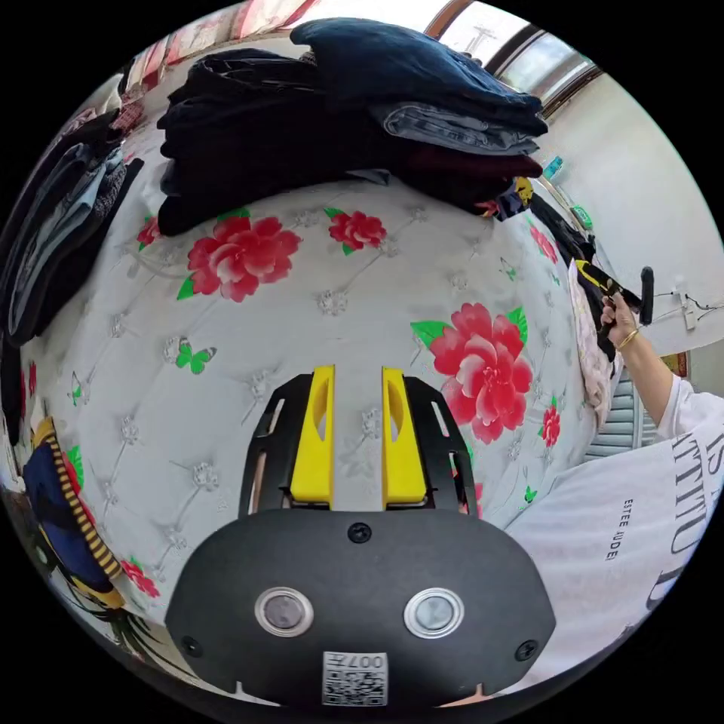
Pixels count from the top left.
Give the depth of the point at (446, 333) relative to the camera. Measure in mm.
239 mm
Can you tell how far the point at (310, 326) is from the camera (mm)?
203 mm
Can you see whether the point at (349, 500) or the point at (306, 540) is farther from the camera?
the point at (349, 500)
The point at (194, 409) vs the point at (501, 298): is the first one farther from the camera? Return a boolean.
false
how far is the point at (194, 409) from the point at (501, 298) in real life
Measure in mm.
424 mm
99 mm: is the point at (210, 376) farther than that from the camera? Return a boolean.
true
